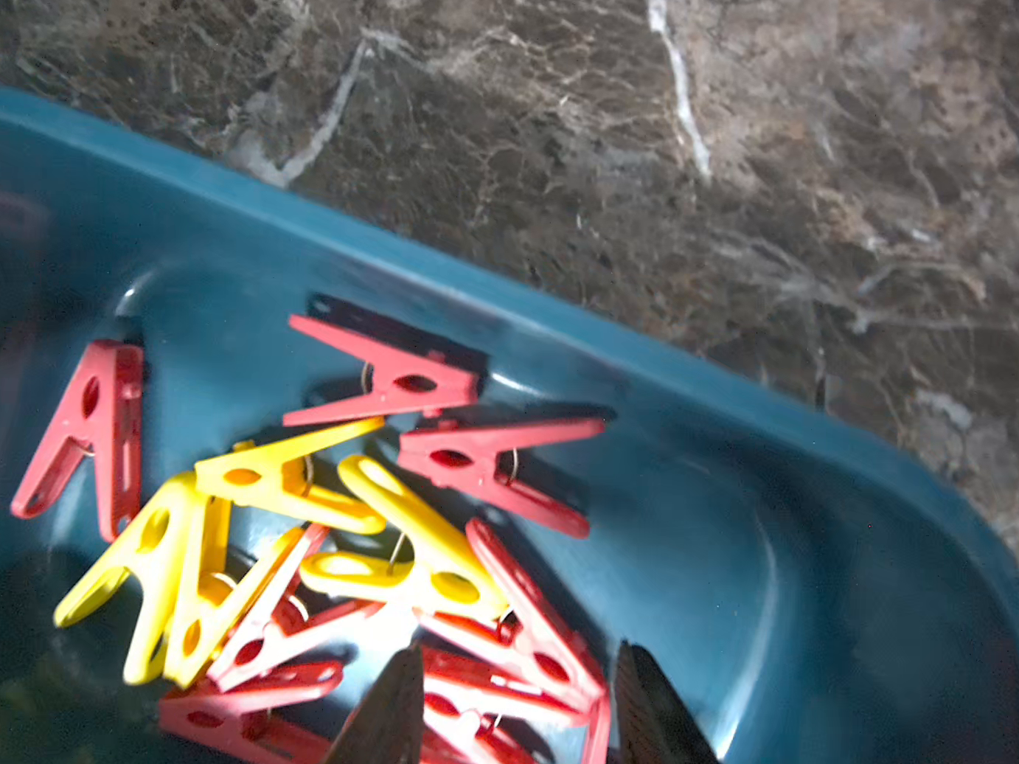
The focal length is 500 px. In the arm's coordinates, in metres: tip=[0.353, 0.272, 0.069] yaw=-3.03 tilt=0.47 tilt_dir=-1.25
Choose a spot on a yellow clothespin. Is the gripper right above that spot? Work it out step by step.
Yellow clothespin: at (447, 584)
Where the gripper would land: (530, 584)
Error right in the image ~ -0.023 m
Error up in the image ~ 0.000 m
Image right, in the arm's axes = (cos(yaw), sin(yaw)) = (cos(-3.03), sin(-3.03)) = (-0.994, -0.111)
Image up, in the arm's axes = (-sin(yaw), cos(yaw)) = (0.111, -0.994)
Move = error right * image right + error up * image up = -0.023 * (-0.994, -0.111) + 0.000 * (0.111, -0.994) = (0.023, 0.003) m
Target = tip + move = (0.353, 0.272) + (0.023, 0.003) = (0.376, 0.275) m
Length of the move = sqrt(0.023**2 + 0.003**2) = 0.023 m
Lined up (within 0.02 m)? 0.023 >= 0.02, so no
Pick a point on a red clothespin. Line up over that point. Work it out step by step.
Red clothespin: at (94, 427)
Where the gripper would land: (530, 584)
Error right in the image ~ -0.129 m
Error up in the image ~ 0.038 m
Image right, in the arm's axes = (cos(yaw), sin(yaw)) = (cos(-3.03), sin(-3.03)) = (-0.994, -0.111)
Image up, in the arm's axes = (-sin(yaw), cos(yaw)) = (0.111, -0.994)
Move = error right * image right + error up * image up = -0.129 * (-0.994, -0.111) + 0.038 * (0.111, -0.994) = (0.132, -0.023) m
Target = tip + move = (0.353, 0.272) + (0.132, -0.023) = (0.485, 0.249) m
Length of the move = sqrt(0.132**2 + (-0.023)**2) = 0.134 m
Already lined up (within 0.02 m)? 0.134 >= 0.02, so no
